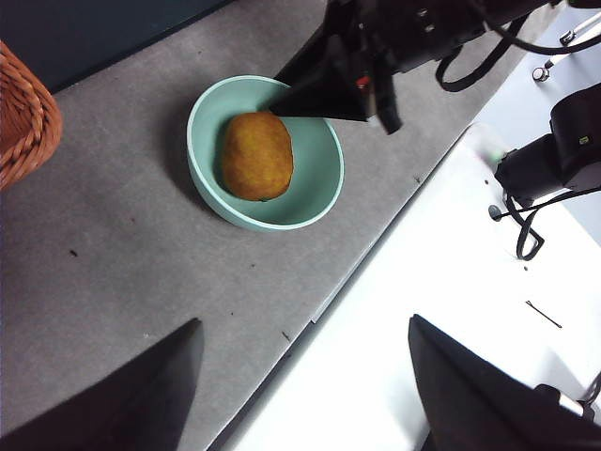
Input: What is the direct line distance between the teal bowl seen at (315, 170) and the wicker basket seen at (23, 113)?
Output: 20.0 cm
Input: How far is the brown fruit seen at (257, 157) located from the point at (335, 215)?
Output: 10.5 cm
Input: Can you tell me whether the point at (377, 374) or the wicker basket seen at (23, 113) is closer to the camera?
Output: The wicker basket seen at (23, 113)
